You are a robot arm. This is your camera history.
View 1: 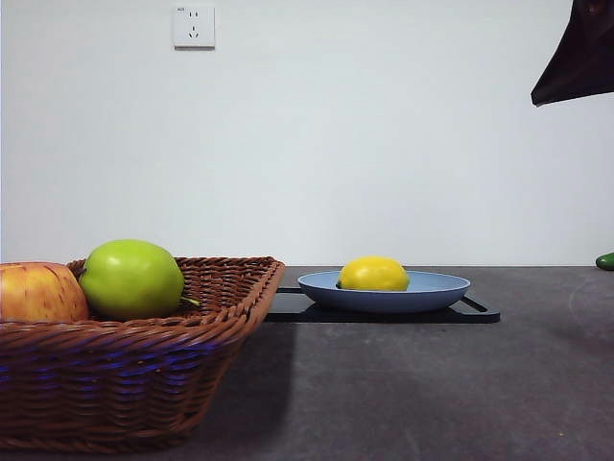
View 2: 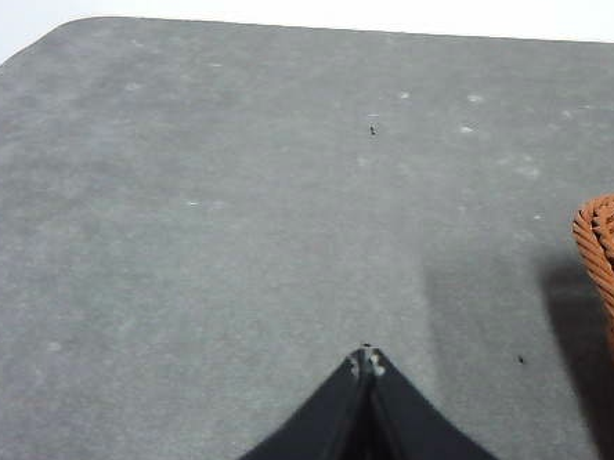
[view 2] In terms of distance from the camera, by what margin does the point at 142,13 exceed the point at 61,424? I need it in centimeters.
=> 47.3 centimeters
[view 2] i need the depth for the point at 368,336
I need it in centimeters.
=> 30.0 centimeters
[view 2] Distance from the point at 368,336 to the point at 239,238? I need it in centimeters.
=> 10.9 centimeters
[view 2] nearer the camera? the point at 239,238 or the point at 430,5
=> the point at 239,238
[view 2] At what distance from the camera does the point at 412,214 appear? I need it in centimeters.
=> 39.4 centimeters
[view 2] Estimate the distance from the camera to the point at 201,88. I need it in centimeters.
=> 56.8 centimeters
